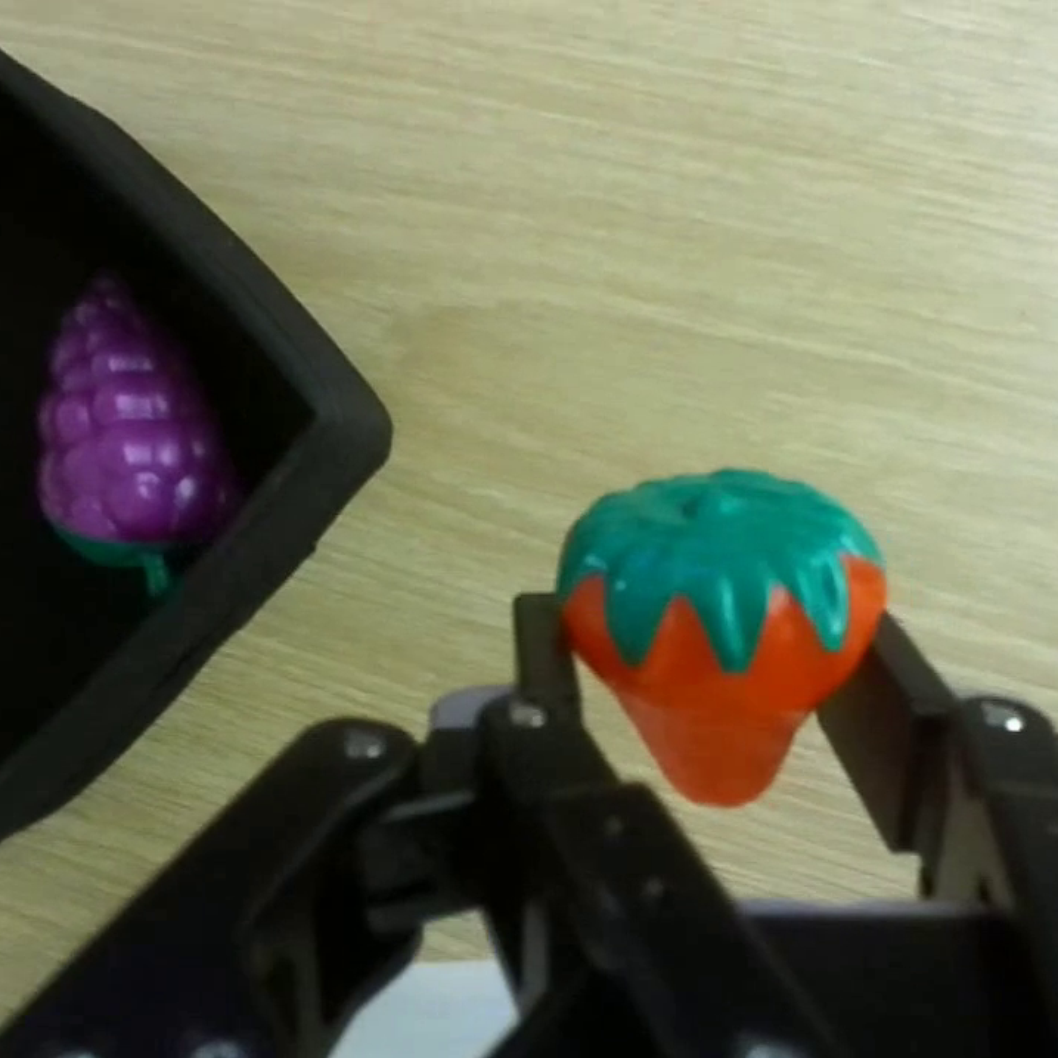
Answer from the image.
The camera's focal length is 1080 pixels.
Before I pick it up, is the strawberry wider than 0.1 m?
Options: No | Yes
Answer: No
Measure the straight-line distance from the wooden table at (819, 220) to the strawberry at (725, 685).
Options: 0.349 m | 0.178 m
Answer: 0.178 m
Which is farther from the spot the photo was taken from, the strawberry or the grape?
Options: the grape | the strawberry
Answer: the grape
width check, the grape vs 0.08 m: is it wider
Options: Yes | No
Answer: No
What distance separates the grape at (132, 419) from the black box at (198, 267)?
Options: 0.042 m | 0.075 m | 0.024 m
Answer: 0.042 m
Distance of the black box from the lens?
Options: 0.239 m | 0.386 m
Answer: 0.239 m
